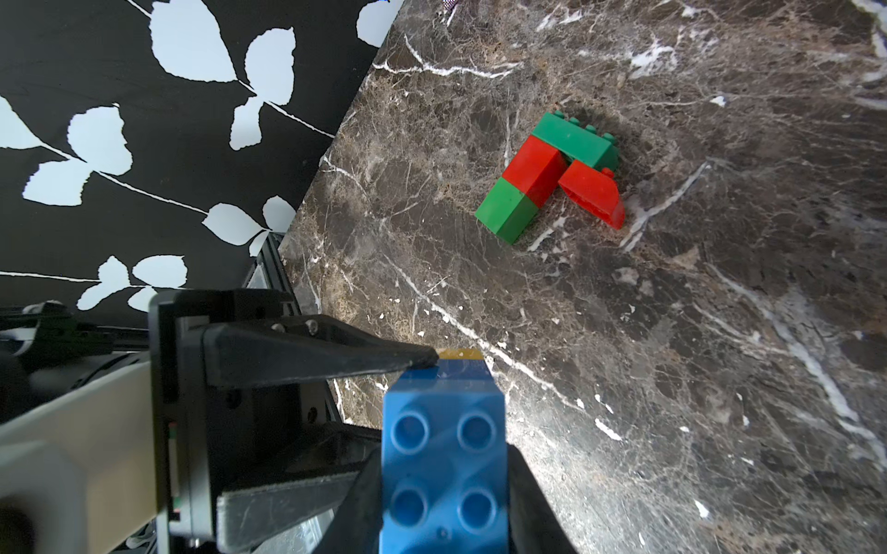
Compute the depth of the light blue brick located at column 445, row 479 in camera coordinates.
Looks like 7.8 centimeters.
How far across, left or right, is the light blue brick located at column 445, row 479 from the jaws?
Roughly 0.1 centimeters to the right.
